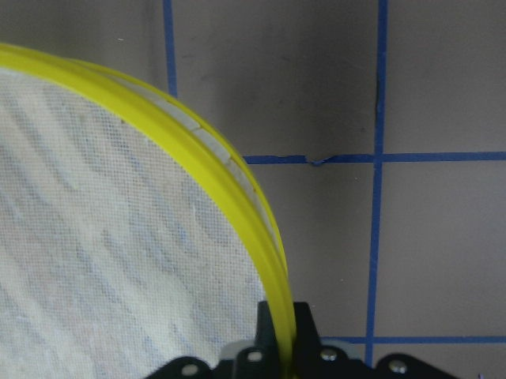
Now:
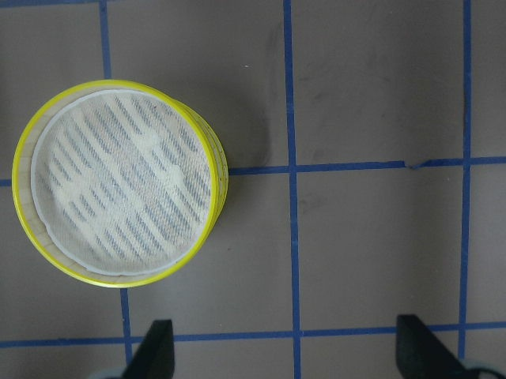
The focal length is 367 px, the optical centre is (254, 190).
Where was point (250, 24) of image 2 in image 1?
out of view
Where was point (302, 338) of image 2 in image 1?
hidden
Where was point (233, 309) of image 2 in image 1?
hidden
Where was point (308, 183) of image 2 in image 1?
hidden
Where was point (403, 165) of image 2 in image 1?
[304, 160]
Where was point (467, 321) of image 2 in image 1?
[375, 335]
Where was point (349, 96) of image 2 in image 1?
[241, 78]
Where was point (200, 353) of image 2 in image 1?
hidden
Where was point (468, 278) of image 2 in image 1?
[377, 288]
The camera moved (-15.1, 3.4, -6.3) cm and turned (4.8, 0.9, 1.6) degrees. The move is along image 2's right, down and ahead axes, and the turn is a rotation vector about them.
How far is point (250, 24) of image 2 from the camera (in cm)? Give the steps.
Match in image 1: out of view, so can't triangulate
Depth ≈ 47.8 cm
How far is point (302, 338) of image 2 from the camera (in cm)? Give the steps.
Match in image 1: hidden, so can't triangulate
Depth ≈ 52.9 cm
